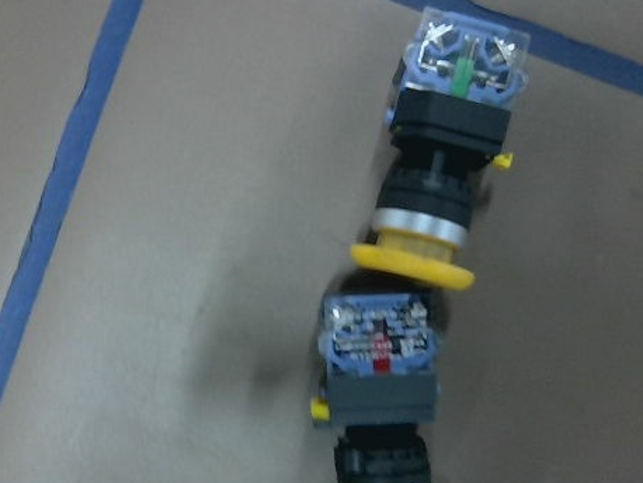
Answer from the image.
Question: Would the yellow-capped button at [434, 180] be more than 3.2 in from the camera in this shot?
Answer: yes

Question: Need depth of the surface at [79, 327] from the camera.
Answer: 21.9 cm

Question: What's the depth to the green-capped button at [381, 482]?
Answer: 18.7 cm

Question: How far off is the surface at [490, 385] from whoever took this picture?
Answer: 22.0 cm

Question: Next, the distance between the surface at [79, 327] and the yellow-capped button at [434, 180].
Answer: 12.8 cm

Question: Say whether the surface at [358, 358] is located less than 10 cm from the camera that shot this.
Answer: no

